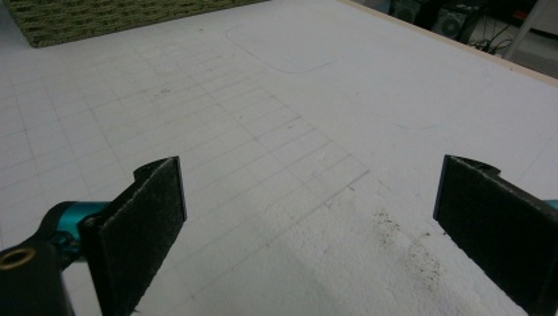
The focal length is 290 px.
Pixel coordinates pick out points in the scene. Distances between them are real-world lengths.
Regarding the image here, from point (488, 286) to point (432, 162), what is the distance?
94 millimetres

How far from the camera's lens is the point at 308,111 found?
25.9 cm

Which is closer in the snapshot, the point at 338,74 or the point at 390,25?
the point at 338,74

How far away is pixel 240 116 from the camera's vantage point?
0.25 metres

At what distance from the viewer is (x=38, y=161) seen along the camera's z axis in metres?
0.21

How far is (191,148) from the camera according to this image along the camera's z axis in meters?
0.22

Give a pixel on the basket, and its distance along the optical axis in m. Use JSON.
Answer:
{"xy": [99, 16], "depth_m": 0.346}

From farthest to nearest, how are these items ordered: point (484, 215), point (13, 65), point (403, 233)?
point (13, 65)
point (403, 233)
point (484, 215)

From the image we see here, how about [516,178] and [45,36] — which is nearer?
[516,178]

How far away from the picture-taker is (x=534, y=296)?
0.07 metres

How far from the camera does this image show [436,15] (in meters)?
1.31

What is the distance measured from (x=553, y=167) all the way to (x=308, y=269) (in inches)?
8.34

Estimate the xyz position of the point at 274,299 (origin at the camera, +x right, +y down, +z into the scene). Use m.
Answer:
(-0.002, 0.073, 0.148)

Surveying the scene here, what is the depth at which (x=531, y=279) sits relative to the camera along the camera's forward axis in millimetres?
65

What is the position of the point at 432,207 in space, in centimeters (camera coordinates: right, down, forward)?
(10.4, 3.3, 19.1)

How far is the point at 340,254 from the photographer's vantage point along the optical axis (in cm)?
16.6

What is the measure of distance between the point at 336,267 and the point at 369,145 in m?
0.11

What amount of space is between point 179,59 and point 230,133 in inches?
5.58
